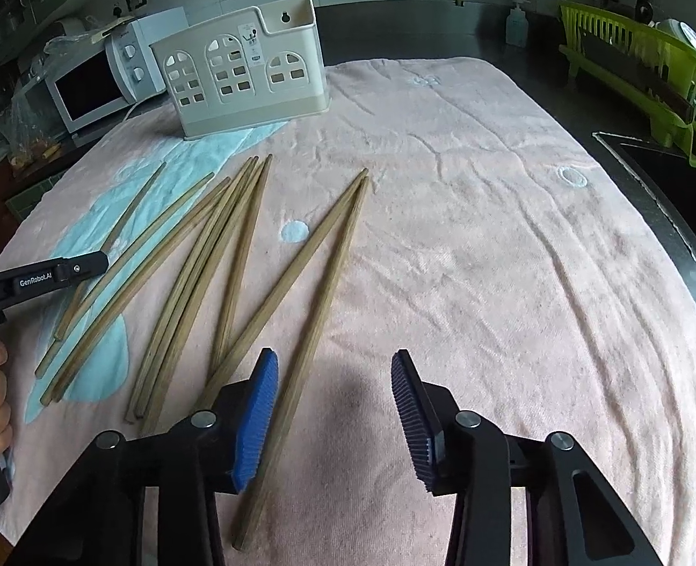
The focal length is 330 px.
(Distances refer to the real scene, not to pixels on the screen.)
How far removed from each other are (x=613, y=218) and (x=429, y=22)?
100.7 cm

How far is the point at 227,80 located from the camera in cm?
30.5

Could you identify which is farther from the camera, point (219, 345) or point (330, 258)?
point (330, 258)

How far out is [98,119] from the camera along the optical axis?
2.363 feet

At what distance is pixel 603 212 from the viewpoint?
0.630 feet

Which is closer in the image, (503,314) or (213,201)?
(503,314)

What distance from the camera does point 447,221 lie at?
0.20 meters

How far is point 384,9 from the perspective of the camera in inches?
30.91

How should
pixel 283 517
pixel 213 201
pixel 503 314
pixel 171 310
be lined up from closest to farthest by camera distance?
pixel 283 517
pixel 503 314
pixel 171 310
pixel 213 201

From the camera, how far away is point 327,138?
0.973 feet

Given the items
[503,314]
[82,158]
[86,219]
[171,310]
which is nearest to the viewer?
[503,314]

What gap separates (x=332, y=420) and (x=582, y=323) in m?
0.14

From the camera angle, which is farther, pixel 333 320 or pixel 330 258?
pixel 330 258

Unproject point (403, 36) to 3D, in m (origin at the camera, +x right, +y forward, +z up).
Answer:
(0.175, 0.772, 0.724)

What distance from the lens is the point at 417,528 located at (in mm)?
100

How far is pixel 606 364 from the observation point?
0.13 meters

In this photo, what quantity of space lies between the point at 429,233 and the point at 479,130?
0.16 meters

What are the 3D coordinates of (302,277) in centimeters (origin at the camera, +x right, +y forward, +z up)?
(-2.6, 18.9, 0.3)

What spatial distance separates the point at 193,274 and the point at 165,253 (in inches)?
1.76

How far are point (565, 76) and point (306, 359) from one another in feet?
2.49

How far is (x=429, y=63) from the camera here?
1.529 ft

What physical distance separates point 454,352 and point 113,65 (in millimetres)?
1012

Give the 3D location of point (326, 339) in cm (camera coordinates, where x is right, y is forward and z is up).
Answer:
(-1.1, 16.1, -2.8)
